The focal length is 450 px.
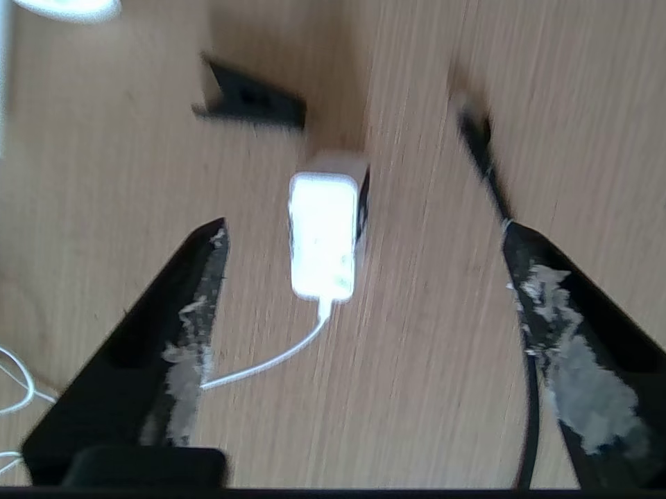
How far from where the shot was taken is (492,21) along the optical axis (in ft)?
0.760

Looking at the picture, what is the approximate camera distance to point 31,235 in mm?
277

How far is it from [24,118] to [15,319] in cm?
12.8

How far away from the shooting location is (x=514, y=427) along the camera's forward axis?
9.63 inches

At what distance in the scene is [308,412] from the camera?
0.263 meters

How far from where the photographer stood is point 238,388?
0.269m

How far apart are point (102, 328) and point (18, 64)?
6.58 inches

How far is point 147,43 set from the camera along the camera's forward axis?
0.253 m

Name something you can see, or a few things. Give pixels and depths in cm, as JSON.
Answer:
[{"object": "adapter", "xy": [324, 235], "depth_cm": 19.0}]

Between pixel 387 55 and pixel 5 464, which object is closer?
pixel 387 55

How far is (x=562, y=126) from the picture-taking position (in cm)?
23.0

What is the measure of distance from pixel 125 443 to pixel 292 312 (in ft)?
0.639

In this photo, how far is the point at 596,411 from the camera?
0.274 ft

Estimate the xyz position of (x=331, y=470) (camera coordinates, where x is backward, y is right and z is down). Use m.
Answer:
(-0.264, -0.001, 0.132)

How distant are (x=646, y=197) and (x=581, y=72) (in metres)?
0.072

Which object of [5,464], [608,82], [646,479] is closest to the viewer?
[646,479]

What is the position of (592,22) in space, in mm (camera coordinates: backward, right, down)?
(-225, 130, -114)
